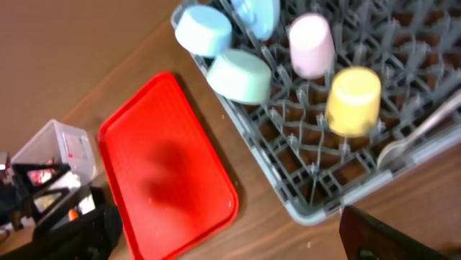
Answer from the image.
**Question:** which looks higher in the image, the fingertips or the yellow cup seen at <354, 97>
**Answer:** In the image, the yellow cup seen at <354, 97> appears higher than the fingertips.

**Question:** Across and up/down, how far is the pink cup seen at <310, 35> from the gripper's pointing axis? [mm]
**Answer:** Move the gripper 119 millimeters to the right and 55 millimeters up.

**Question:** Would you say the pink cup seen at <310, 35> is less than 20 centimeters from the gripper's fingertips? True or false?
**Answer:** false

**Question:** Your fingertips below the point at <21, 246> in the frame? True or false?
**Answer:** False.

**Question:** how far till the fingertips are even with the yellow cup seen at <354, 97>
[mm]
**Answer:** About 231 millimeters, forward only.

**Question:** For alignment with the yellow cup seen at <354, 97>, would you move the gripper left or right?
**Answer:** My answer: right.

